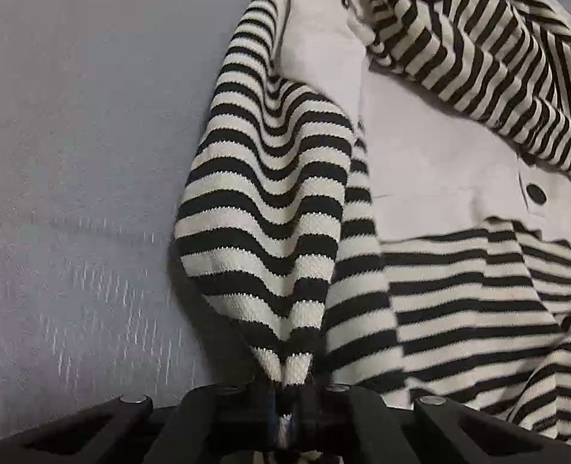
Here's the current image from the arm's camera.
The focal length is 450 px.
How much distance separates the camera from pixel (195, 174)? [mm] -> Roughly 180 millimeters.
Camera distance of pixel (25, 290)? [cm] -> It's 16.4 centimeters away.
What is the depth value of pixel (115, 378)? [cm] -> 16.9 centimeters, roughly.
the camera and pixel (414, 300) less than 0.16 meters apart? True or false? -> false
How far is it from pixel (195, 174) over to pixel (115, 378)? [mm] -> Just about 93 millimeters.
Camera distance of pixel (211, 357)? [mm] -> About 188 millimeters.
